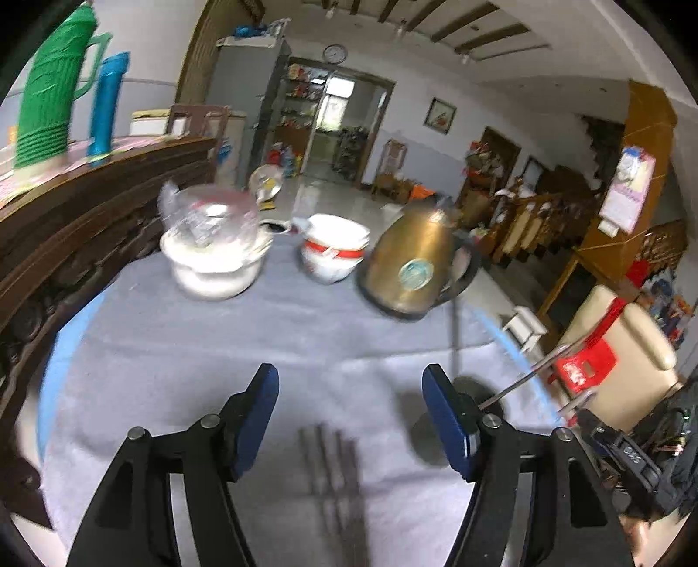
- more distant: the spot at <307, 265> or the spot at <240, 151>: spot at <240, 151>
- depth diff the spot at <436, 128> - the spot at <144, 233> (centimetres): 323.0
- the spot at <237, 123>/the spot at <433, 381> farther from lens: spot at <237, 123>
- lens-to-spot at <517, 400> distance (centimetres): 39.9
- distance from the spot at <433, 381> to the spot at <436, 128> (centimetres): 486.3
